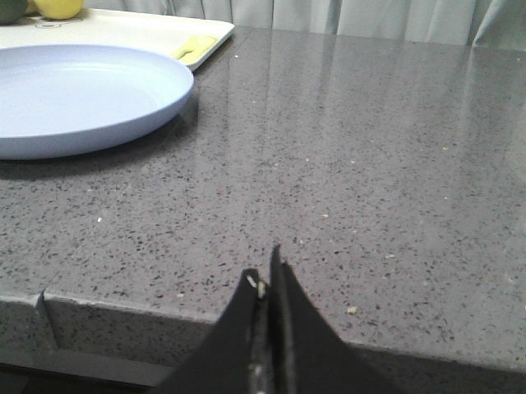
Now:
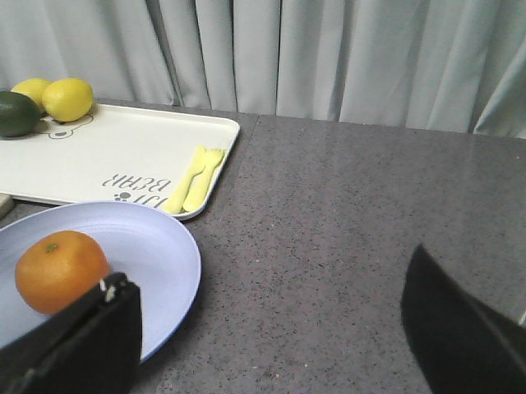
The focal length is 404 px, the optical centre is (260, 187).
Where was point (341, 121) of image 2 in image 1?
[339, 34]
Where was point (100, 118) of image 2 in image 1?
[90, 19]
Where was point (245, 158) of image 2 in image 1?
[240, 48]
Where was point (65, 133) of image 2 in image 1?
[52, 25]
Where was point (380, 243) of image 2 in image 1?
[382, 98]
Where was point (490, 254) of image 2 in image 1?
[496, 108]
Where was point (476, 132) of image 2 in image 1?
[475, 45]
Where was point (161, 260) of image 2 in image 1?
[150, 92]
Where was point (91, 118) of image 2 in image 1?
[80, 19]
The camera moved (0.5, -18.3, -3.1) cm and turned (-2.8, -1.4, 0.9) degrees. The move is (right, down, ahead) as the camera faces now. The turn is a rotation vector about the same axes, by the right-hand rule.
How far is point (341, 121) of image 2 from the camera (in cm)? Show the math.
Same point in image 1: (339, 34)
Lens distortion: small
Corrected for the turn = (339, 34) rotated by (2.8, 1.4, -0.9) degrees = (348, 9)
Disparity in y = 9 - 121 = -112 px
Pixels from centre = 9 - 187 = -178 px
Depth = (focal length · move down - pixels from centre · move ahead) / disparity = (404 · (-18.3) - (-178) · (-3.1)) / (-112) = (-7393.2 - 551.8) / (-112) = -7945 / (-112) = 70.9 cm
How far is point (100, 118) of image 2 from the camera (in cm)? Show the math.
Same point in image 1: (90, 19)
Lens distortion: small
Corrected for the turn = (90, 19) rotated by (2.8, 1.4, -0.9) degrees = (95, 0)
Disparity in y = 0 - 118 = -118 px
Pixels from centre = 0 - 187 = -187 px
Depth = (focal length · move down - pixels from centre · move ahead) / disparity = (404 · (-18.3) - (-187) · (-3.1)) / (-118) = (-7393.2 - 579.7) / (-118) = -7972.9 / (-118) = 67.6 cm
